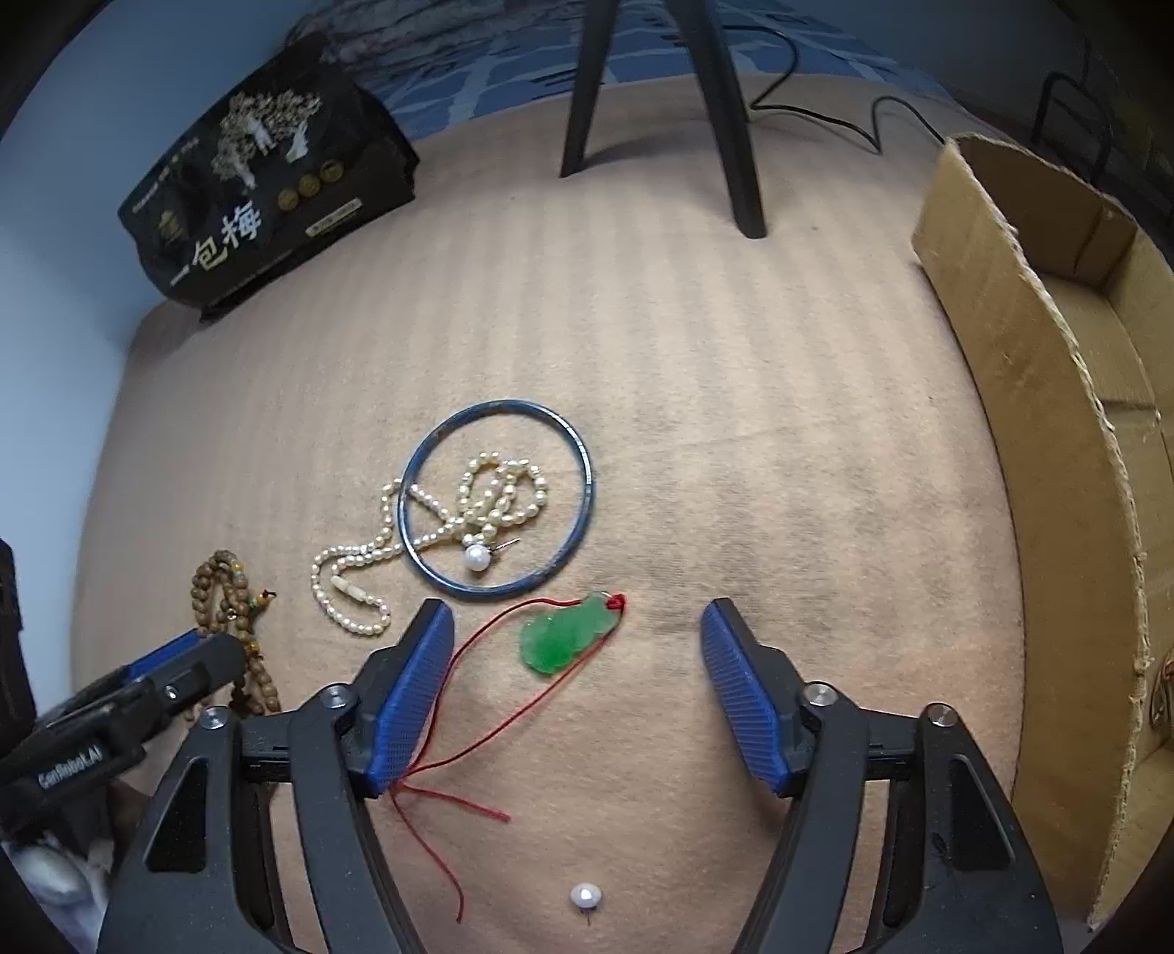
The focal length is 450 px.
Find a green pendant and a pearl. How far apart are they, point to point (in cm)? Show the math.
Green pendant: pixel (556, 637), depth ≈ 12.6 cm
Pearl: pixel (478, 558), depth ≈ 13.7 cm
Gap across the image ≈ 3.3 cm
Depth gap = 13.7 - 12.6 = 1.1 cm
Total distance = sqrt(gap across the image^2 + depth gap^2) = sqrt(3.3^2 + 1.1^2) = 3.5 cm
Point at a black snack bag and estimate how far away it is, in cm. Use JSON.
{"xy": [299, 157], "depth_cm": 19.4}
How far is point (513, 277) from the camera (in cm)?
18.7
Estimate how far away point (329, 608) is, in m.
0.149
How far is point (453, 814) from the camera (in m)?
0.112
